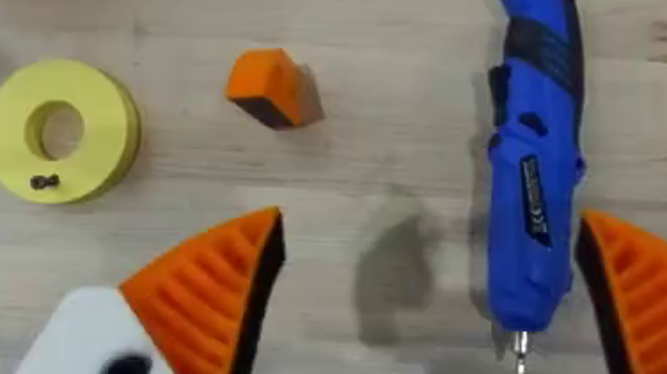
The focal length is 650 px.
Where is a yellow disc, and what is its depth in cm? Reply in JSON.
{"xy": [54, 84], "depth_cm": 39.3}
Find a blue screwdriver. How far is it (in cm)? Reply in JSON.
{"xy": [538, 78], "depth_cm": 36.2}
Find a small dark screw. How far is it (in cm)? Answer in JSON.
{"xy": [41, 181], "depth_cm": 38.2}
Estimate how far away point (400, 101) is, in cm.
40.1
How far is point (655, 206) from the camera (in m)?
0.391
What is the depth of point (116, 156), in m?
0.387
